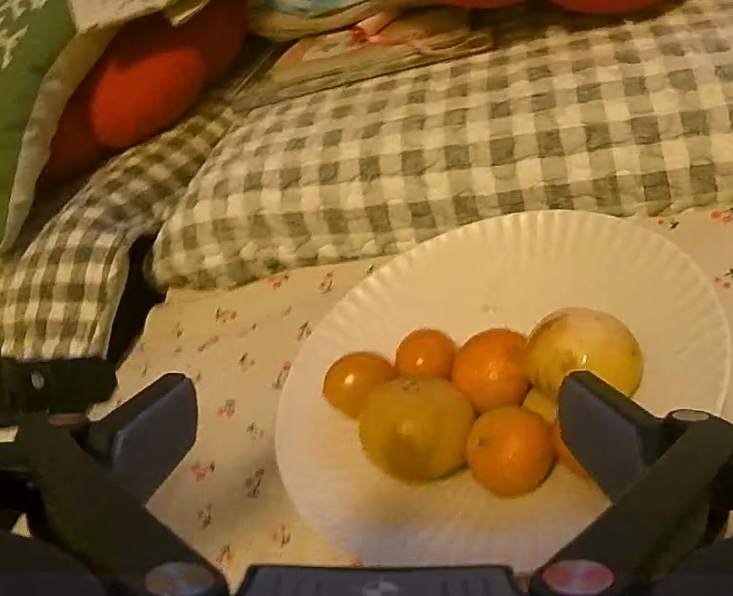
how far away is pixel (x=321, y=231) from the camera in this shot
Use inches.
18.2in.

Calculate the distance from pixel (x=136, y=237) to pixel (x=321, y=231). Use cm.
16.4cm.

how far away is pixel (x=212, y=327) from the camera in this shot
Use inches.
18.9in.

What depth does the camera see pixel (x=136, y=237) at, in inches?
20.5in.

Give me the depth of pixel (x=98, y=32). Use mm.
580mm.

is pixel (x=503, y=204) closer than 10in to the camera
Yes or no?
No.

